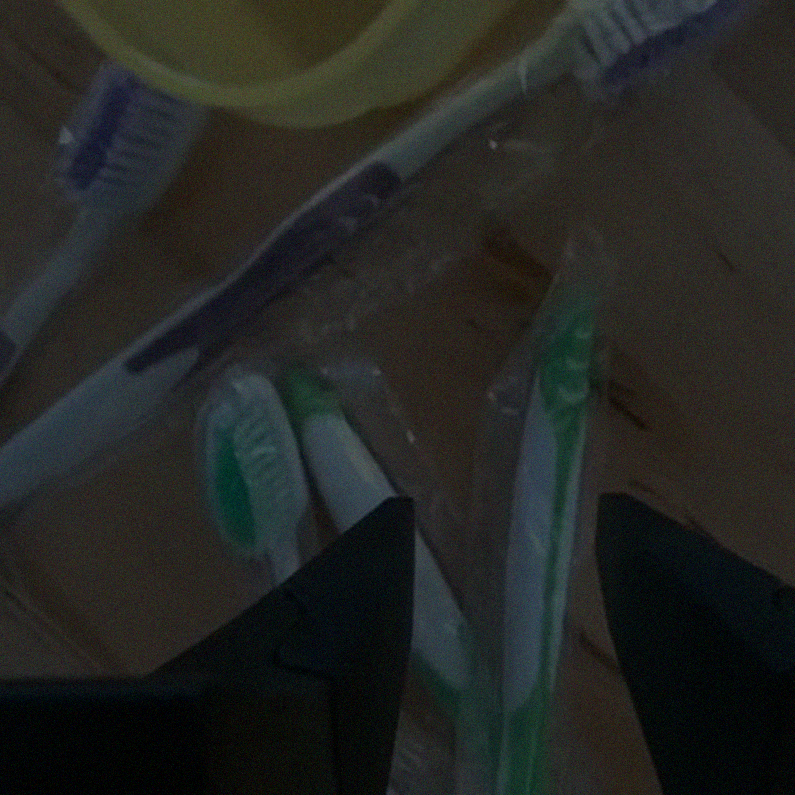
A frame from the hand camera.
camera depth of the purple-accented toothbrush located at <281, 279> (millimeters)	132
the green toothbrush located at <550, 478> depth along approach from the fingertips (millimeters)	25
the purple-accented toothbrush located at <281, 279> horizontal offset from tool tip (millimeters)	left by 42
